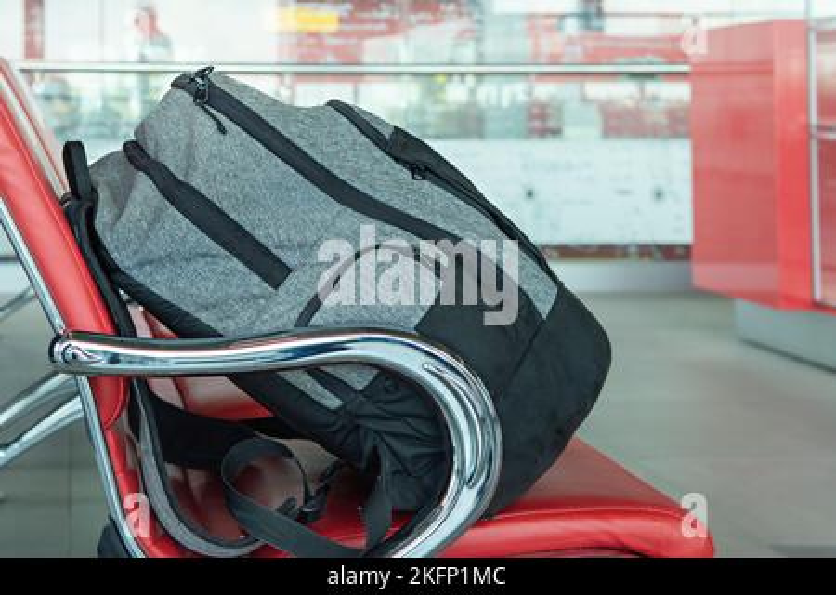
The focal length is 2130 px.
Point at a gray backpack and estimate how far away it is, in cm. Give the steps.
Pixel: (329, 263)
Endpoints: (73, 147), (567, 441)
Size in the image = √((567 − 73)² + (441 − 147)²) = 575 px
Real size ≈ 45.3 cm
Depth = focal length × real size ÷ size in the image = 2130 × 45.3 ÷ 575 = 167.8 cm
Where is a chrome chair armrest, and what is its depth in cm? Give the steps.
Pixel: (326, 352)
Endpoints: (58, 337), (500, 449)
Size in the image = √((500 − 58)² + (449 − 337)²) = 456 px
Real size ≈ 34.6 cm
Depth = focal length × real size ÷ size in the image = 2130 × 34.6 ÷ 456 = 161.6 cm
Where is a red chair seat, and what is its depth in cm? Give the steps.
Pixel: (524, 528)
Endpoints: (156, 389), (708, 540)
Size in the image = √((708 − 156)² + (540 − 389)²) = 572 px
Real size ≈ 45.9 cm
Depth = focal length × real size ÷ size in the image = 2130 × 45.9 ÷ 572 = 170.9 cm
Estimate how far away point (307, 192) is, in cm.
168.0
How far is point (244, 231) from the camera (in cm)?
165.6
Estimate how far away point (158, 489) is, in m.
1.668
